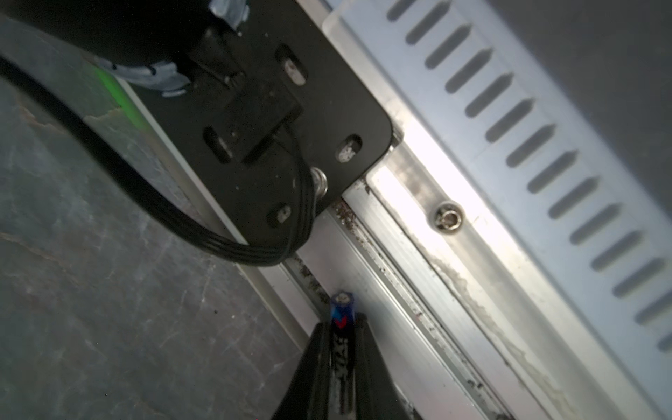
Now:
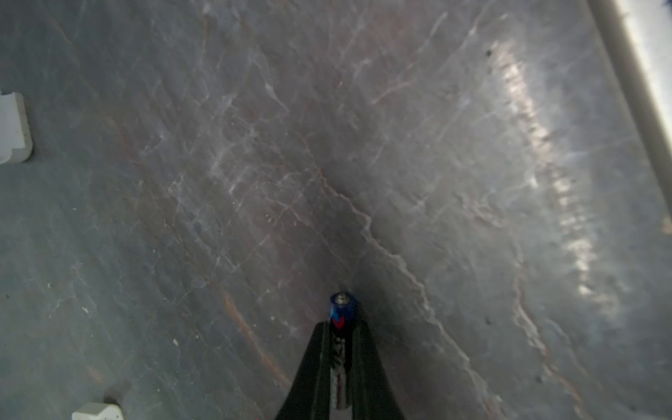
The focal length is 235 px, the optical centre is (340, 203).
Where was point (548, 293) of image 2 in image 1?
out of view
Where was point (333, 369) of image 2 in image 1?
on the gripper
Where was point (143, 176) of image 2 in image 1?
out of view
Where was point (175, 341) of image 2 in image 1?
out of view
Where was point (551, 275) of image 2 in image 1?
out of view
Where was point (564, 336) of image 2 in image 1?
out of view
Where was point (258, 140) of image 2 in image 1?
[88, 382]
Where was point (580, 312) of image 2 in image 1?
out of view
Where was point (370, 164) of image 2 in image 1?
[171, 388]
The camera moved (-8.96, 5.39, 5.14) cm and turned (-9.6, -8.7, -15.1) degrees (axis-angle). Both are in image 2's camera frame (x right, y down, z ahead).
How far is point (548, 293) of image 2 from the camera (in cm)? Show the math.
In image 1: out of view, so can't triangulate
Estimated depth ≈ 7.2 cm
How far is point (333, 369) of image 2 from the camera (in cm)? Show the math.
In image 1: it moves with the camera, so can't triangulate
Estimated depth ≈ 8.9 cm
